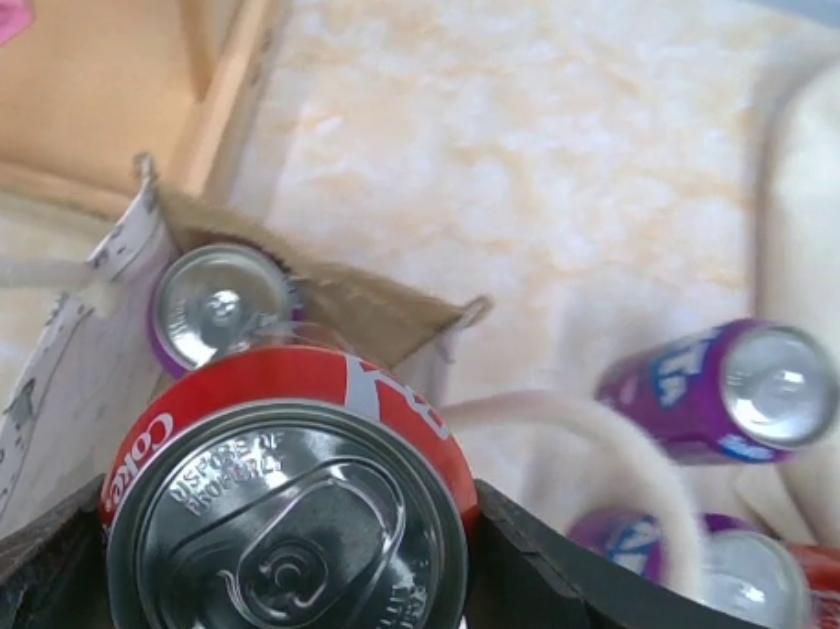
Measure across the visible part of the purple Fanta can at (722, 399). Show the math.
Physical size: about 5.8 cm
Edge pixels: (700, 334), (743, 461)
Size in pixels = sqrt((743 - 700)^2 + (461 - 334)^2) = 134 px
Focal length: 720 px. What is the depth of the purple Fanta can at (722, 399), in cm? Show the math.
Depth = focal length * physical size / size in pixels = 720 * 5.8 / 134 = 31.2 cm
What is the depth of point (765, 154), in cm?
43.0
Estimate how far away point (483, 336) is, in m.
0.41
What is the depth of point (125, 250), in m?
0.26
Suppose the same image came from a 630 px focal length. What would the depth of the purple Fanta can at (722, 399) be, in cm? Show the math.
Depth = focal length * physical size / size in pixels = 630 * 5.8 / 134 = 27.3 cm
